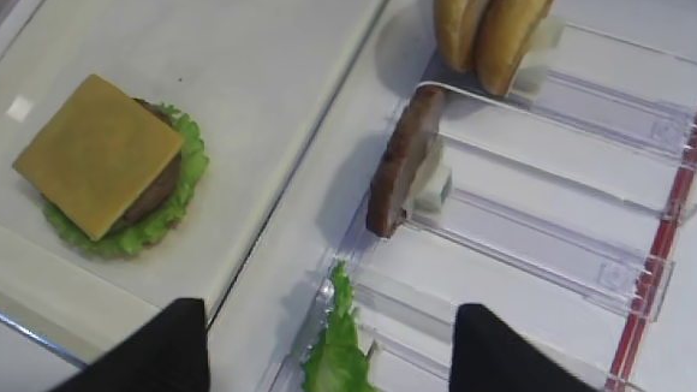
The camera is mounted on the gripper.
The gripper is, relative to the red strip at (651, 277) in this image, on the left.
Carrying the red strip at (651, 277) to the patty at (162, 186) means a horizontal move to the left in the frame.
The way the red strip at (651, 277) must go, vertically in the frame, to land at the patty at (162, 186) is up.
